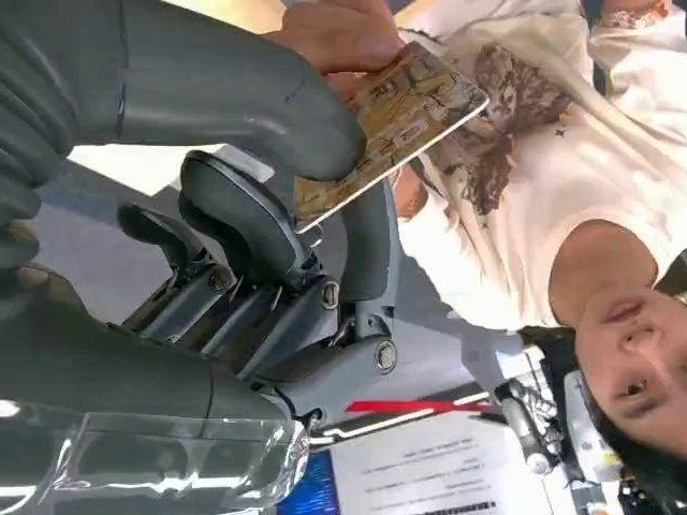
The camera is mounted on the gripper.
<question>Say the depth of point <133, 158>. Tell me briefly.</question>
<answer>About 0.63m.</answer>
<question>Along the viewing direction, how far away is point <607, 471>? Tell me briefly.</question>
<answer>About 1.61m.</answer>
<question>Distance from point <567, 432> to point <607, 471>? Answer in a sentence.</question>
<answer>It's about 0.17m.</answer>
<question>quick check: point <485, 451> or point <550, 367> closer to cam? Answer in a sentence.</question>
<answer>It's point <550, 367>.</answer>
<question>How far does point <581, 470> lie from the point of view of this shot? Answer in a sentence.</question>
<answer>The depth is 1.65m.</answer>
